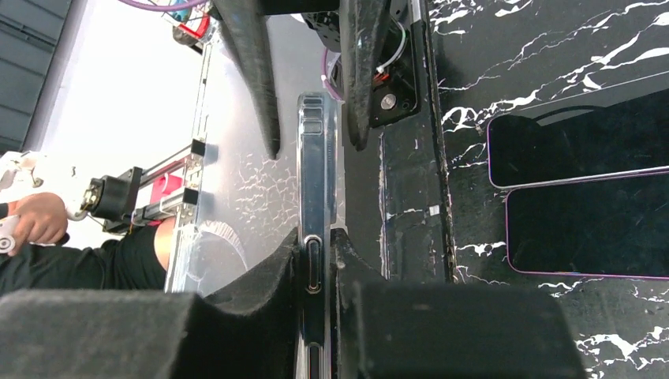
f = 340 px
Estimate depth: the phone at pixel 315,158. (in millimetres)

113

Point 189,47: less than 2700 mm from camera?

Yes.

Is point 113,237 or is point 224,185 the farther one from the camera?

point 113,237

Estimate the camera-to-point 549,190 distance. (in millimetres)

271

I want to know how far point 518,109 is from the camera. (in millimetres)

311

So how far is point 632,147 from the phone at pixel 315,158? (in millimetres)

255

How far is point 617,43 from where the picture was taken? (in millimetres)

272

